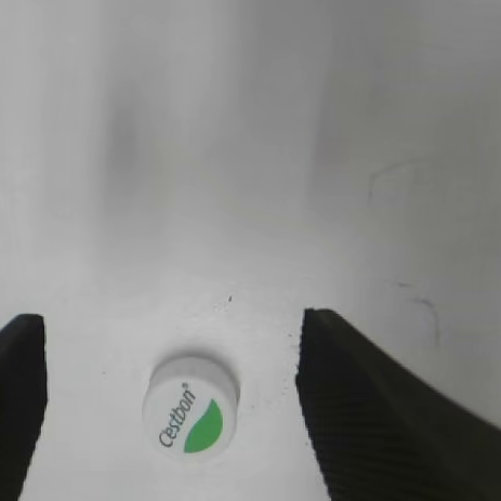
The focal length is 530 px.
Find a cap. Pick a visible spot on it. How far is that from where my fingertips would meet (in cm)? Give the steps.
Where the fingertips would meet: at (173, 351), depth ≈ 12.1 cm
Cap: at (190, 420), depth ≈ 17.6 cm
Forward = object depth - fingertip depth = 17.6 - 12.1 = 5.5 cm
Right of the fingertips ≈ 0.5 cm
Down from the fingertips ≈ 3.4 cm
Distance = √(forward² + right² + down²) = √(5.5² + 0.5² + 3.4²) = 6.5 cm
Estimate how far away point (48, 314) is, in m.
0.185
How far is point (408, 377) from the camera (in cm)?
8.8
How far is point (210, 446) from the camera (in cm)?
17.4
